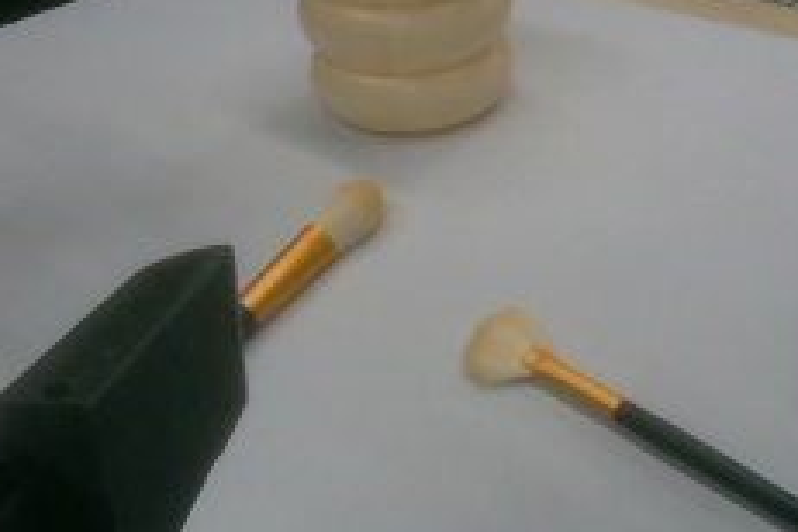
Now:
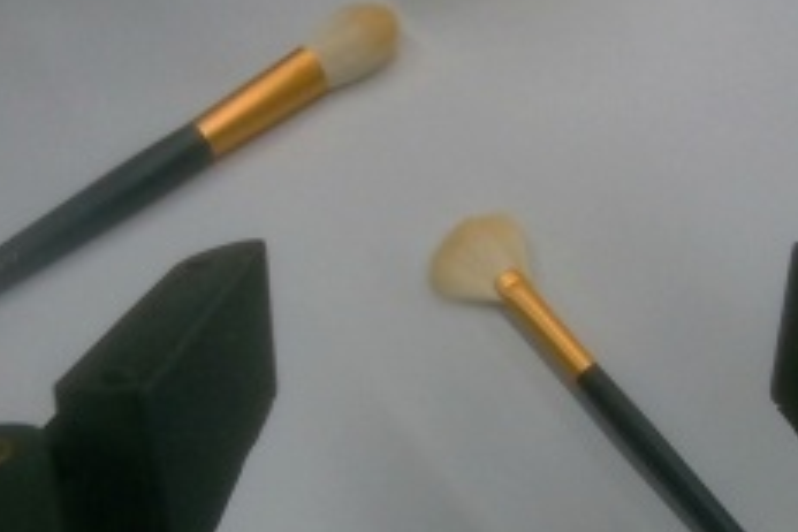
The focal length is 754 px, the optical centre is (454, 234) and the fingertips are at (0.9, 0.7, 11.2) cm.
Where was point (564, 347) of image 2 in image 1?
[595, 394]
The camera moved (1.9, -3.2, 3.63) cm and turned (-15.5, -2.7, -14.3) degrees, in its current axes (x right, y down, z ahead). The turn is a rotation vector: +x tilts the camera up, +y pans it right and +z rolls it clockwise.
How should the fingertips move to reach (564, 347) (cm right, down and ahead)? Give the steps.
Match in image 1: (595, 394)
Lens distortion: small
With the camera's turn undone = (595, 394) rotated by (15.5, 2.7, 14.3) degrees = (610, 224)
Parallax in y = 224 - 347 = -123 px
Pixels from centre = 224 - 234 = -10 px
Depth = (focal length * move down - pixels from centre * move ahead) / parallax = (754 * (-3.2) - (-10) * 3.63) / (-123) = (-2412.8 - (-36.3)) / (-123) = -2376.5 / (-123) = 19.3 cm
Right of the camera = (x - centre x) * depth / focal length = (564 - 454) * 19.3 / 754 = 2.8 cm
Down from the camera = (y - centre y) * depth / focal length = (347 - 234) * 19.3 / 754 = 2.9 cm
Offset = (right, down, depth) - fingertips = (2.8, 2.9, 19.3) - (0.9, 0.7, 11.2) = (1.9, 2.2, 8.1) cm
Between the fingers? no
